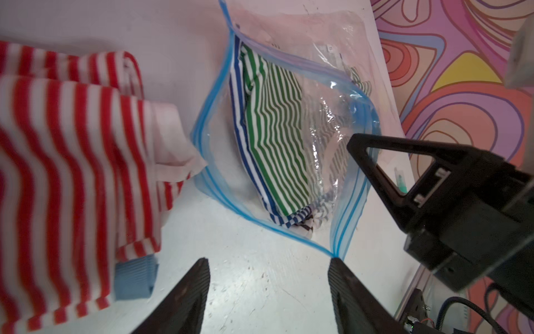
Query: How much lateral travel brings the tool tip in line with the cloth located at (136,273)?
Result: Maybe 84 millimetres left.
Query: Estimate how much forward motion is left before the fingertips come level with the cloth located at (136,273).
Result: 15 millimetres forward.
